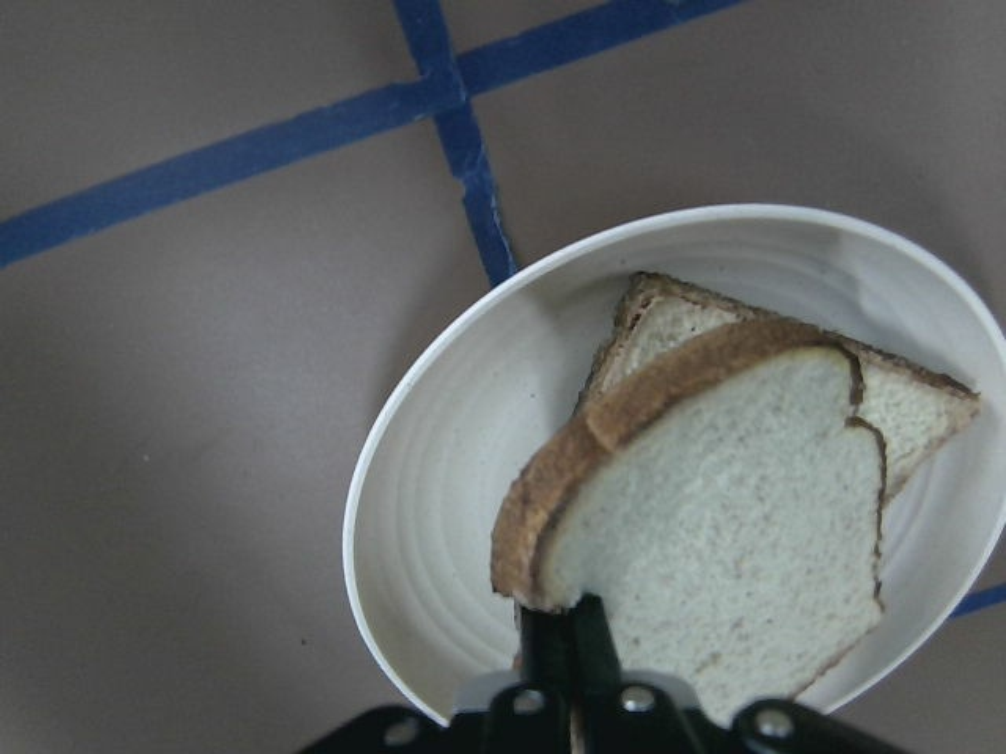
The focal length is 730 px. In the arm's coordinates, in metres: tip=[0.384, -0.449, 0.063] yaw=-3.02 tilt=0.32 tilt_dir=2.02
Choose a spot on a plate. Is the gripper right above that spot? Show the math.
Plate: pixel (411, 503)
Where the gripper would land: (520, 476)
Gap right in the picture ≈ -0.032 m
Gap up in the picture ≈ -0.002 m
Picture right, in the arm's axes = (cos(yaw), sin(yaw)) = (cos(-3.02), sin(-3.02)) = (-0.993, -0.121)
Picture up, in the arm's axes = (-sin(yaw), cos(yaw)) = (0.121, -0.993)
Move = gap right × picture right + gap up × picture up = -0.032 × (-0.993, -0.121) + (-0.002) × (0.121, -0.993) = (0.032, 0.006) m
Target = tip + move = (0.384, -0.449) + (0.032, 0.006) = (0.416, -0.443) m
Distance to move = √(0.032² + 0.006²) = 0.033 m
Lined up (within 0.02 m)? 0.033 ≥ 0.02, so no
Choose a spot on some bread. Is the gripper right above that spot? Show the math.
Bread: pixel (723, 503)
Where the gripper would land: (520, 476)
Gap right in the picture ≈ 0.043 m
Gap up in the picture ≈ 0.019 m, ignoring height (the point only appears below the landing spot because of the viewpoint)
Picture right, in the arm's axes = (cos(yaw), sin(yaw)) = (cos(-3.02), sin(-3.02)) = (-0.993, -0.121)
Picture up, in the arm's axes = (-sin(yaw), cos(yaw)) = (0.121, -0.993)
Move = gap right × picture right + gap up × picture up = 0.043 × (-0.993, -0.121) + 0.019 × (0.121, -0.993) = (-0.040, -0.024) m
Target = tip + move = (0.384, -0.449) + (-0.040, -0.024) = (0.344, -0.473) m
Distance to move = √((-0.040)² + (-0.024)²) = 0.047 m
Lined up (within 0.02 m)? 0.047 ≥ 0.02, so no
